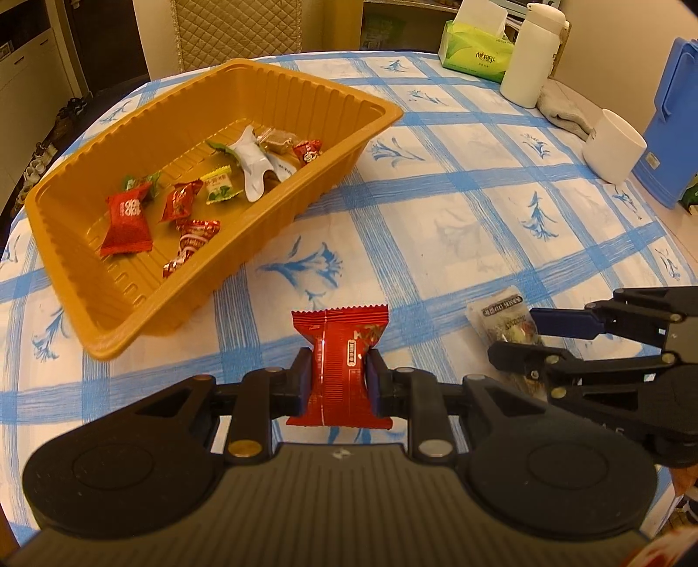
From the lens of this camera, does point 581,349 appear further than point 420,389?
Yes

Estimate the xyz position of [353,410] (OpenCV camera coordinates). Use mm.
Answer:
(6, 61, 140)

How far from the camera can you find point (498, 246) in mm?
249

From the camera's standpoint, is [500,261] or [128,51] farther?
[128,51]

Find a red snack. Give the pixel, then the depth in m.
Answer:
(343,364), 0.145 m

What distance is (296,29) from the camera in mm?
850

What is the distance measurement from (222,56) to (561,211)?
1.072 metres

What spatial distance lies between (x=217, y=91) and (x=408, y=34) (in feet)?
4.024

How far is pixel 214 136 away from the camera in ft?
1.013

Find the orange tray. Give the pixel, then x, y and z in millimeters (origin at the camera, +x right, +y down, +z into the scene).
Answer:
(306,87), at (-33, -175, 266)

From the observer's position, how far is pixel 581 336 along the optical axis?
0.159 metres

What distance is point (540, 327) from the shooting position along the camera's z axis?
0.185 meters

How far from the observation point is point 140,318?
12.8 cm

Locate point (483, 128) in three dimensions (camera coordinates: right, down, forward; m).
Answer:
(0.180, -0.187, 0.354)

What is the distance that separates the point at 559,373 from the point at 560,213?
0.231 metres

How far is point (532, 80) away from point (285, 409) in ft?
1.795

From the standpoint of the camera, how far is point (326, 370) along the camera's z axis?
14.4cm

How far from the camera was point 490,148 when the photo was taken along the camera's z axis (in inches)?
12.98

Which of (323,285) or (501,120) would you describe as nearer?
(323,285)
